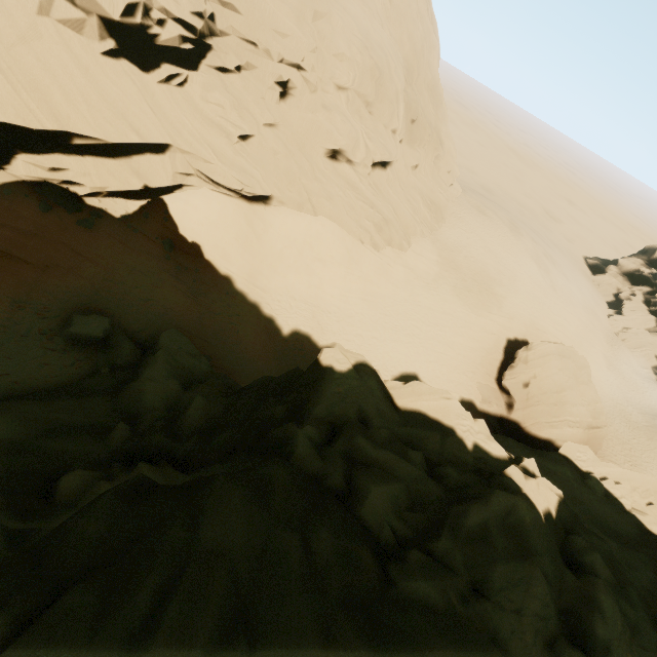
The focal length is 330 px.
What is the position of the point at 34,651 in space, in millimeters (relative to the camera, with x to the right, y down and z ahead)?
(-2394, 2628, 2674)

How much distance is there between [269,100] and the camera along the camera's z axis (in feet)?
67.5

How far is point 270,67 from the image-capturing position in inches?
755

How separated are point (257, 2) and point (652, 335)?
6730 centimetres

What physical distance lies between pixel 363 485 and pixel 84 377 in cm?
1212

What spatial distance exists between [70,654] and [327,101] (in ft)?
86.5

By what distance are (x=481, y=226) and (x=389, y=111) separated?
21.7 metres

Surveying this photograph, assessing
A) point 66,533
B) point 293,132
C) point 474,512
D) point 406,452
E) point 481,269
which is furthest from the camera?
point 481,269

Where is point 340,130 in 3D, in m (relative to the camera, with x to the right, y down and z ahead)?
(0.82, -13.80, 22.94)

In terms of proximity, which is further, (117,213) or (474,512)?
(117,213)

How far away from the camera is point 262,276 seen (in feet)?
75.9

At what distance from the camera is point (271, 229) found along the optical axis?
23.3 metres

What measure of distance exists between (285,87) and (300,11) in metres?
3.65

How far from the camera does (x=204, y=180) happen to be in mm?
20281

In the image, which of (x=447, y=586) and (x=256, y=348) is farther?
(x=256, y=348)

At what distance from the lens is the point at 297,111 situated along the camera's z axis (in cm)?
2181

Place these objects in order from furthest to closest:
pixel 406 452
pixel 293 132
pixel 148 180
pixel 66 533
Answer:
pixel 293 132 → pixel 148 180 → pixel 406 452 → pixel 66 533

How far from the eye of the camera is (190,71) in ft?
58.4

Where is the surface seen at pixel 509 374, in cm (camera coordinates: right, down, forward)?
(1568, 395, 2842)

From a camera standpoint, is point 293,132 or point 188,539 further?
point 293,132

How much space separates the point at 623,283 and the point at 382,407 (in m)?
82.8

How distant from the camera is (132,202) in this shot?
18.7m

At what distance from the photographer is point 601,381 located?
39.4 metres
